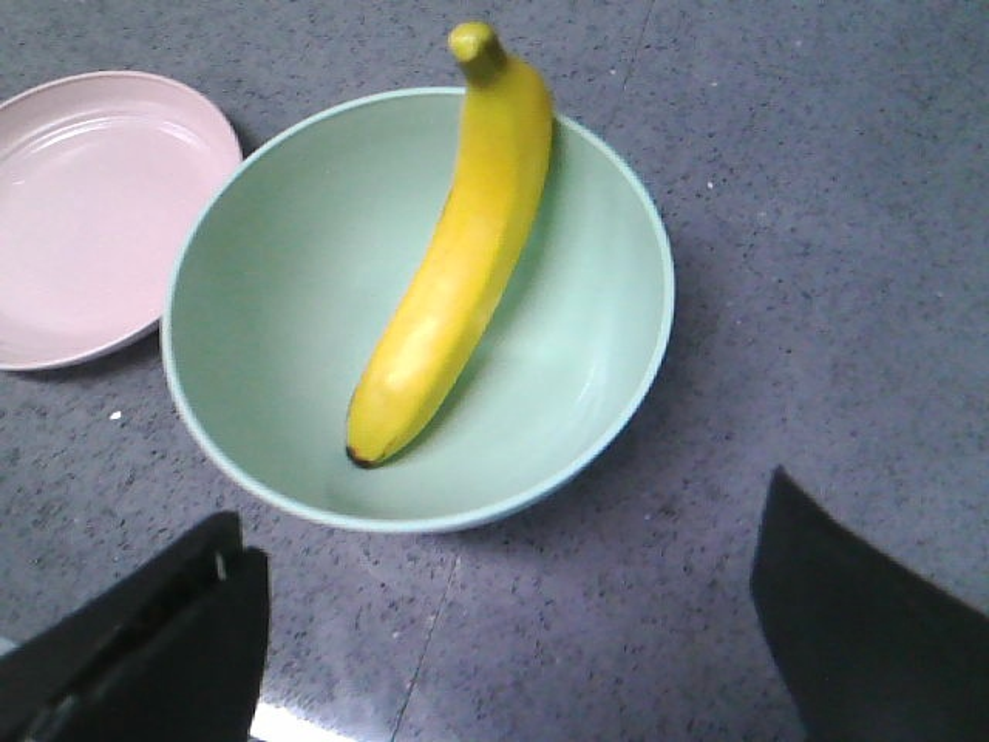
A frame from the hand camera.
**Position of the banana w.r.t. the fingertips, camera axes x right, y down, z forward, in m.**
[-0.024, -0.047, 0.207]

